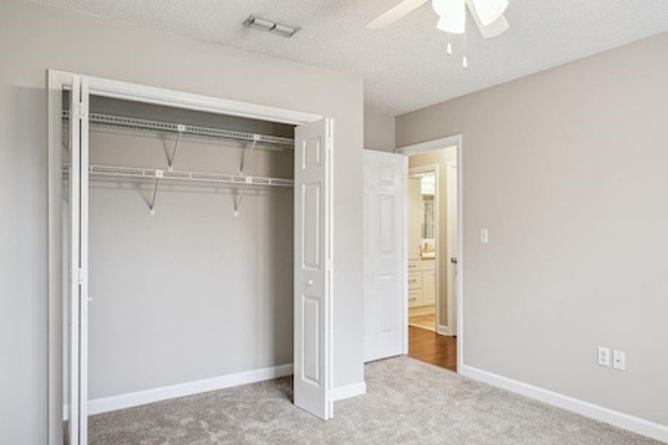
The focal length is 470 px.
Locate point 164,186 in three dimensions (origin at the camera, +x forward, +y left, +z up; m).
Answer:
(3.70, 1.29, 0.27)

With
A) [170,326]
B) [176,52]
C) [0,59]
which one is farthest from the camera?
[170,326]

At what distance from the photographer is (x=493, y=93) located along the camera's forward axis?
157 inches

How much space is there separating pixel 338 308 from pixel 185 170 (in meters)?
1.63

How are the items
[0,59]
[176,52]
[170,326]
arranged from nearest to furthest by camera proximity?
[0,59] < [176,52] < [170,326]

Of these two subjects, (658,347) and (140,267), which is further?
(140,267)

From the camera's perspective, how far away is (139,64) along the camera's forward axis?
2994 mm

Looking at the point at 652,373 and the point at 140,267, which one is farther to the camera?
the point at 140,267

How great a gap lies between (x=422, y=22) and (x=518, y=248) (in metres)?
1.96

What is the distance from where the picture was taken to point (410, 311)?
7.11m

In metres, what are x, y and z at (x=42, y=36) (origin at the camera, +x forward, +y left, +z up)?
(2.71, 1.59, 1.02)

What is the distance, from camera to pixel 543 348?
3526 millimetres

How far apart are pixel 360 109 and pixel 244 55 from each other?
100cm

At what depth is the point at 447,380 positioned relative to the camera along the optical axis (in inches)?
158

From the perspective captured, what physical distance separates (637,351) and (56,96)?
3.82 m

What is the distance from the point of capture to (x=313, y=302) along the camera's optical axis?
3360mm

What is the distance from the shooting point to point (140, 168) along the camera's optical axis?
3.53 metres

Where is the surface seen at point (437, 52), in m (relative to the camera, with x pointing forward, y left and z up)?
(3.29, -0.73, 1.20)

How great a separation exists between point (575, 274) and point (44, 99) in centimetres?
357

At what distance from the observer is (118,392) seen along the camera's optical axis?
350cm

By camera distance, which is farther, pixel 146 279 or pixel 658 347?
pixel 146 279

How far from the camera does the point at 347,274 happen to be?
3.72 meters

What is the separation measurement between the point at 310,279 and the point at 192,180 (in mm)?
1275
